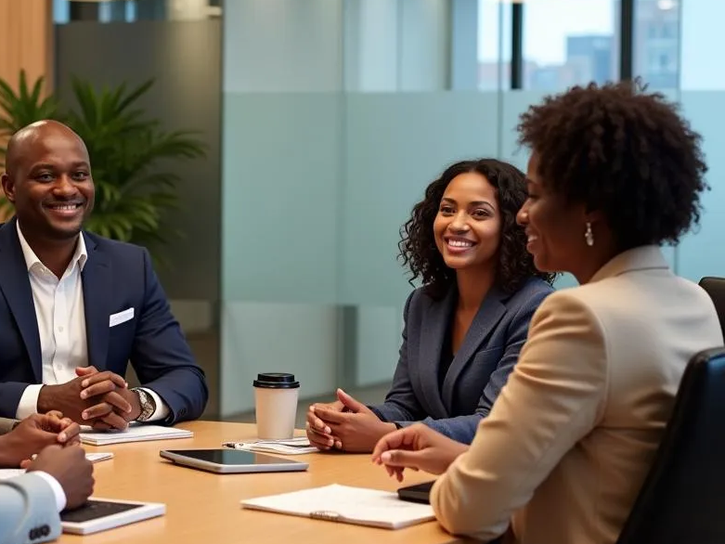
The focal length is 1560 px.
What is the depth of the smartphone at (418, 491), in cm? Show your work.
Opposite edges: (396, 492), (430, 492)
Physical size across the line of sight: about 6.0 cm
Size in the image = 430 - 396 = 34 px
Distance = focal length * physical size / size in the image = 1560 * 6.0 / 34 = 275.3 cm
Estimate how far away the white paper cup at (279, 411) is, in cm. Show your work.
Opposite edges: (276, 373), (276, 440)
Physical size across the line of sight: about 15.2 cm
Size in the image = 440 - 373 = 67 px
Distance = focal length * physical size / size in the image = 1560 * 15.2 / 67 = 353.9 cm
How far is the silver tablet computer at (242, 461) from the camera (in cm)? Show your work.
Opposite edges: (166, 460), (303, 461)
Physical size across the line of sight: about 27.3 cm
Size in the image = sqrt((303 - 166)^2 + (461 - 460)^2) = 137 px
Distance = focal length * physical size / size in the image = 1560 * 27.3 / 137 = 310.9 cm
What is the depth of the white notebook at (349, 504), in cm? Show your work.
Opposite edges: (254, 498), (428, 521)
Physical size across the line of sight: about 30.3 cm
Size in the image = sqrt((428 - 254)^2 + (521 - 498)^2) = 176 px
Distance = focal length * physical size / size in the image = 1560 * 30.3 / 176 = 268.6 cm
